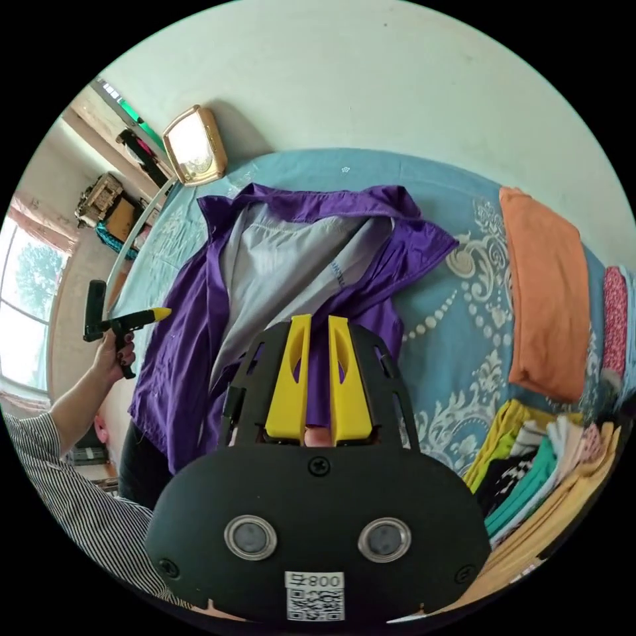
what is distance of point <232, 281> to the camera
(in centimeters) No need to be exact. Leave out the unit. 33
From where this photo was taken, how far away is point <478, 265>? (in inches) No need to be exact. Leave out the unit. 9
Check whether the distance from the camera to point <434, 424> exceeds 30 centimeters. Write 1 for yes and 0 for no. 0
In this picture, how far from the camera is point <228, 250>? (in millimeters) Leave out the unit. 335
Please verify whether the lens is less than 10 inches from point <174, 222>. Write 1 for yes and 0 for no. 0
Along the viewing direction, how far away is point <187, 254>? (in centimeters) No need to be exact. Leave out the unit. 41
